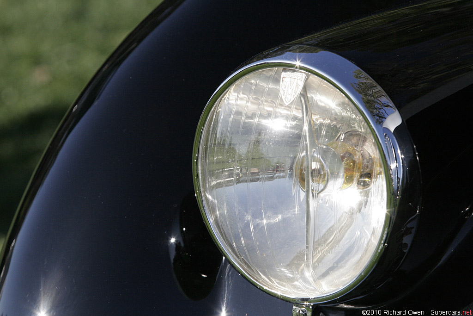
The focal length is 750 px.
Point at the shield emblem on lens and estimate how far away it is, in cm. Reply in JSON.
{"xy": [291, 85], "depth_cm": 70.4}
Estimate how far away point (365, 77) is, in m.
0.655
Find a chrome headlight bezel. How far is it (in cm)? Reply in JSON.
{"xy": [374, 119], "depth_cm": 63.6}
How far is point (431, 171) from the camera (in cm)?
66.6
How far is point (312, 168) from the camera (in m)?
0.706
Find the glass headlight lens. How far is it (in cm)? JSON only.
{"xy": [293, 182], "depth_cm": 73.6}
